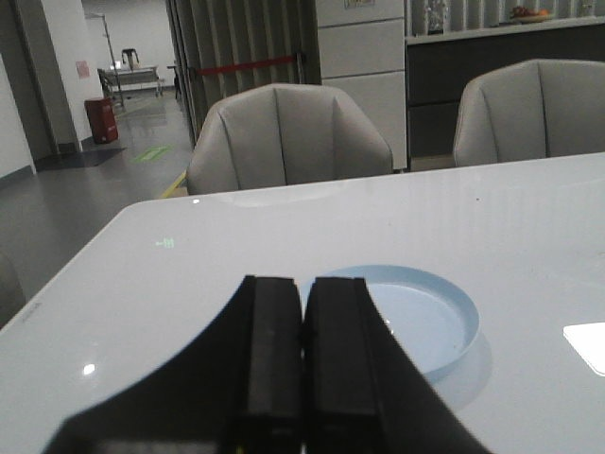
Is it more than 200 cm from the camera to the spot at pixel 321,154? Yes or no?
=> No
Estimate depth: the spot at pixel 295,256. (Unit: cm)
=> 60.9 cm
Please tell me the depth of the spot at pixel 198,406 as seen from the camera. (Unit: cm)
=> 6.9 cm
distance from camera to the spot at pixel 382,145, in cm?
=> 107.6 cm
